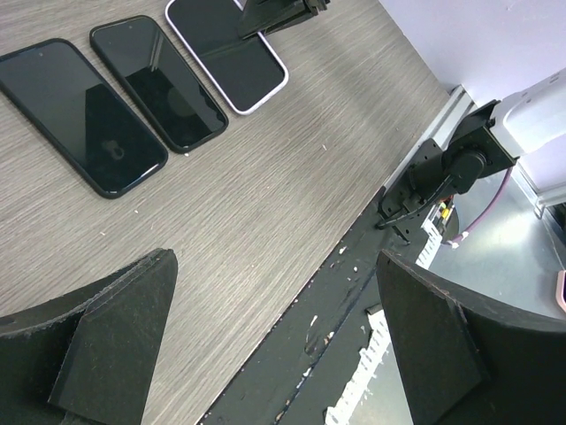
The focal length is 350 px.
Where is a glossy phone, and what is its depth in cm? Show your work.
Location: (48, 79)
Edges: (21, 49), (139, 181)
Apparent span = sqrt((139 - 21)**2 + (181 - 49)**2) = 177 px
Actual span ~ 14.9 cm
Distance = focal length * actual span / apparent span = 350 * 14.9 / 177 = 29.5 cm
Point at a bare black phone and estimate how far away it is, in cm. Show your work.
Location: (133, 46)
Edges: (114, 22), (205, 141)
Apparent span = sqrt((205 - 114)**2 + (141 - 22)**2) = 150 px
Actual span ~ 15.1 cm
Distance = focal length * actual span / apparent span = 350 * 15.1 / 150 = 35.2 cm
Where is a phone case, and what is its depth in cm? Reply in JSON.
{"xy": [175, 148], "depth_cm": 34.6}
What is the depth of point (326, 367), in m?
0.37
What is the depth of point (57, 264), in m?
0.28
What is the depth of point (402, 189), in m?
0.50
